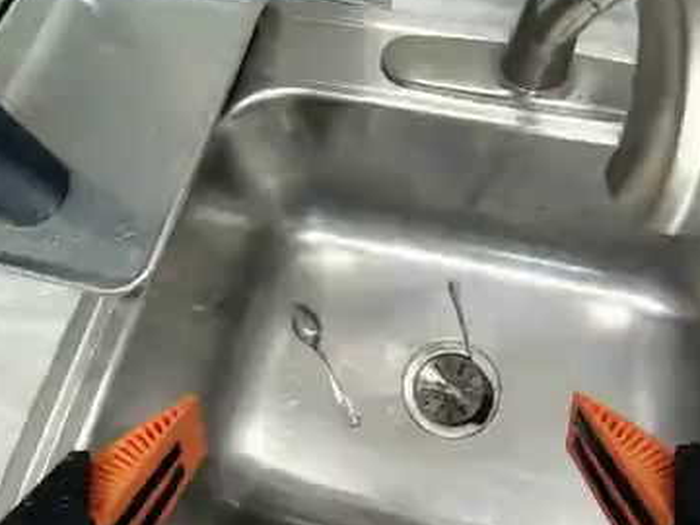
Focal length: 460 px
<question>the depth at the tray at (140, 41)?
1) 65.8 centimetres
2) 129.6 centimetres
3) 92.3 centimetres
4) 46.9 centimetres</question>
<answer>4</answer>
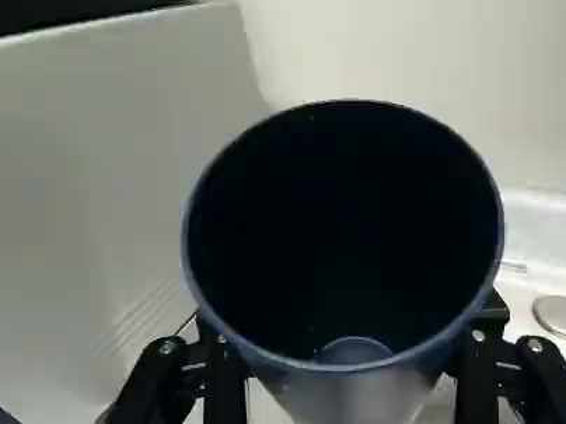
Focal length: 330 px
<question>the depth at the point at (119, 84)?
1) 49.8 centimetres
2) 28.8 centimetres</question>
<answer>2</answer>
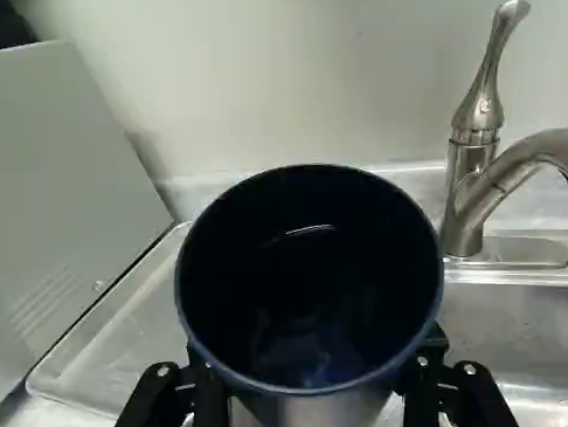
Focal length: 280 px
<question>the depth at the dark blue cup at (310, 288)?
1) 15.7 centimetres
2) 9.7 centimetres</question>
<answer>1</answer>
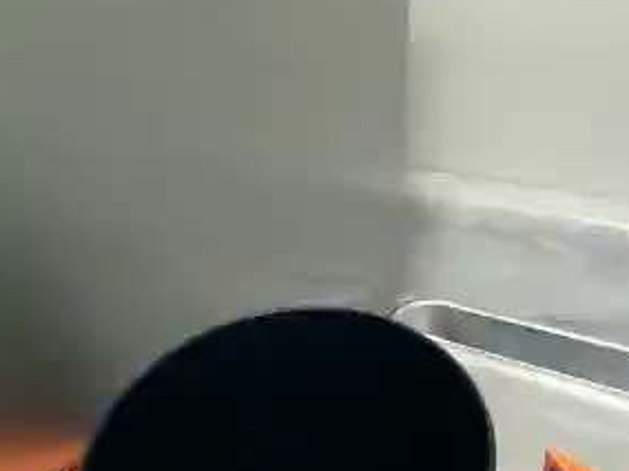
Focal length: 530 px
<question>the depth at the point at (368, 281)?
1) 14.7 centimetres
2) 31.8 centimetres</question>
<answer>2</answer>
